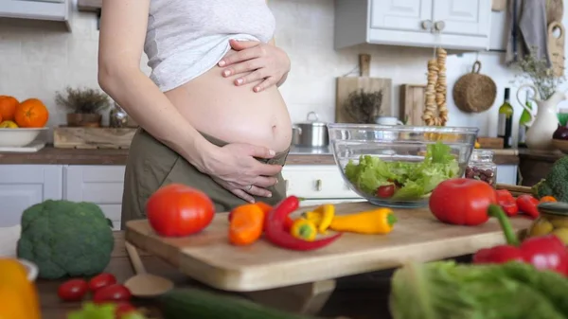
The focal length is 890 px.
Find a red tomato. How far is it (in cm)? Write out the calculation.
Position in the image: (179, 210)
Opposite edges: (146, 211), (214, 210)
Apparent span = sqrt((214 - 146)^2 + (211 - 210)^2) = 68 px
Physical span: about 8.7 cm
Distance from the camera = focal length * physical span / apparent span = 890 * 8.7 / 68 = 113.9 cm
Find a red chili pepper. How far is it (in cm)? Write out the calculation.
Position in the image: (284, 235)
Opposite edges: (268, 214), (321, 247)
Apparent span = sqrt((321 - 268)^2 + (247 - 214)^2) = 62 px
Physical span: about 7.9 cm
Distance from the camera = focal length * physical span / apparent span = 890 * 7.9 / 62 = 113.4 cm
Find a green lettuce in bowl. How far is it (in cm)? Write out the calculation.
Position in the image: (403, 173)
Opposite edges: (347, 179), (458, 168)
Apparent span = sqrt((458 - 347)^2 + (179 - 168)^2) = 112 px
Physical span: about 19.1 cm
Distance from the camera = focal length * physical span / apparent span = 890 * 19.1 / 112 = 151.8 cm
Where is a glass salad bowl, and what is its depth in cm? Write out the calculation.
Position in the image: (399, 159)
Opposite edges: (335, 161), (470, 155)
Apparent span = sqrt((470 - 335)^2 + (161 - 155)^2) = 135 px
Physical span: about 23.8 cm
Distance from the camera = focal length * physical span / apparent span = 890 * 23.8 / 135 = 156.9 cm
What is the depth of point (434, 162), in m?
1.55
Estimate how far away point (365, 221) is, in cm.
120.2
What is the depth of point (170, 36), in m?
1.59
